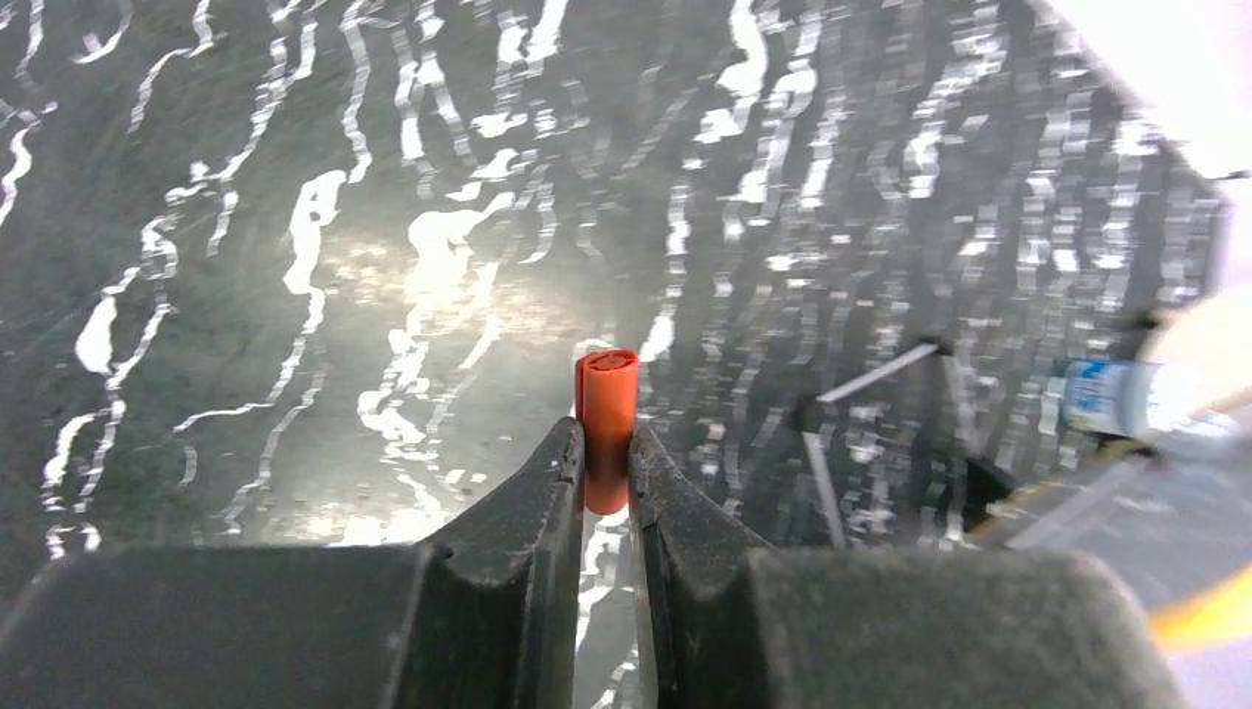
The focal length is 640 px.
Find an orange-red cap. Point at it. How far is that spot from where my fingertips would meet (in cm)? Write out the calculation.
Where the fingertips would meet: pixel (604, 437), depth ≈ 14.9 cm
Orange-red cap: pixel (606, 387), depth ≈ 13.0 cm
Ahead = object depth - fingertip depth = 13.0 - 14.9 = -1.9 cm
Right of the fingertips ≈ 0.1 cm
Down from the fingertips ≈ -1.2 cm
Total distance = √(ahead² + right² + down²) = √((-1.9)² + 0.1² + (-1.2)²) = 2.2 cm
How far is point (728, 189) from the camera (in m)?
0.362
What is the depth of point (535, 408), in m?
0.313
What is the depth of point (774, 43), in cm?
37.0
